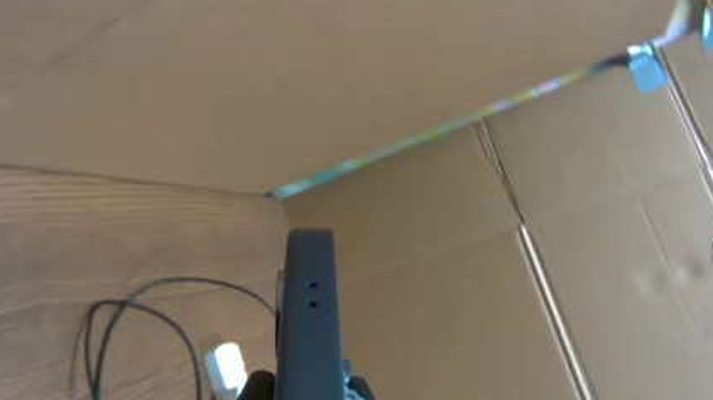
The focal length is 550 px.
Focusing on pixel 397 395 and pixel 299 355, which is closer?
pixel 299 355

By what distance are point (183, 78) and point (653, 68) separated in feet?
2.68

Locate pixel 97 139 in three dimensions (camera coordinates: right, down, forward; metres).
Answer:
(-0.288, -0.068, 0.590)

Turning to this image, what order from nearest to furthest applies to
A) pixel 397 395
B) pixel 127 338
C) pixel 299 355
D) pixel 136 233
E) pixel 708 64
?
pixel 299 355 → pixel 127 338 → pixel 136 233 → pixel 708 64 → pixel 397 395

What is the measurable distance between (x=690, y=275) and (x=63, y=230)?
3.093ft

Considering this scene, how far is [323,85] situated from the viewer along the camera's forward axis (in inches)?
26.10

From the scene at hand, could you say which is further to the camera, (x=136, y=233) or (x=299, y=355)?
(x=136, y=233)

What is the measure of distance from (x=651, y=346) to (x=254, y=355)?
2.149 feet

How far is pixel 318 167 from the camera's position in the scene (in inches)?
41.18

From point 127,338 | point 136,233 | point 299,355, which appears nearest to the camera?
point 299,355

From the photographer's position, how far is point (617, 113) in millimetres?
989

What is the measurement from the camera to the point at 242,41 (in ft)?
1.66

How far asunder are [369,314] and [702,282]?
0.57 m

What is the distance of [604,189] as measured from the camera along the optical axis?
98.4 cm

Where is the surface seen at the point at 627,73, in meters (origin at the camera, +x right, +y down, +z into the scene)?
(0.470, -0.221, 0.989)

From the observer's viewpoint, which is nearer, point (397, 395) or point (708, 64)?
point (708, 64)

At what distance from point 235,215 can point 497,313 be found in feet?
1.67

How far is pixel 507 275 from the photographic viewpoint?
1023mm

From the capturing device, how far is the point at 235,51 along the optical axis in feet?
1.71

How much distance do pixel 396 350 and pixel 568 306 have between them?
0.33 metres

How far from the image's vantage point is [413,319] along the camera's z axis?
42.29 inches

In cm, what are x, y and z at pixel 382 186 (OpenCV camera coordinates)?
(5.1, -2.7, 111.6)

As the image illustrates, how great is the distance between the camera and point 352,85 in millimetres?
694
